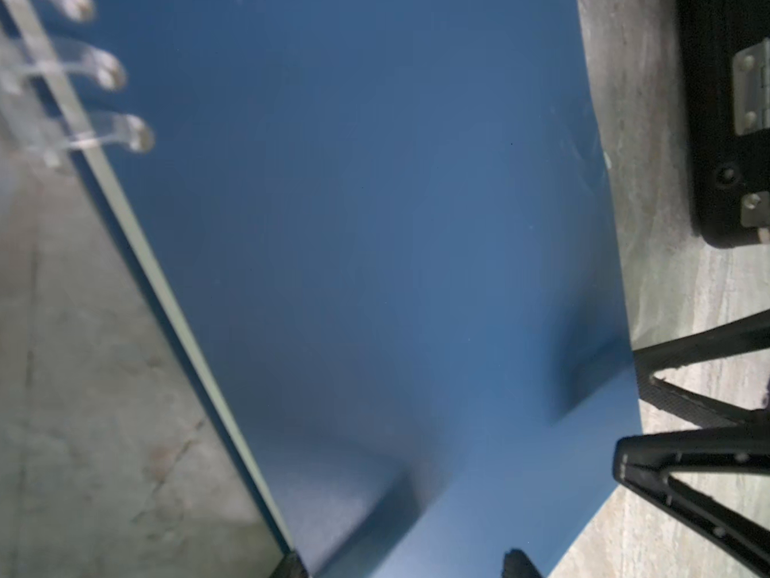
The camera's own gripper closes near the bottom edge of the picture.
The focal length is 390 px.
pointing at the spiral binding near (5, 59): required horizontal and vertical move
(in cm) left 6.4 centimetres; up 9.8 centimetres
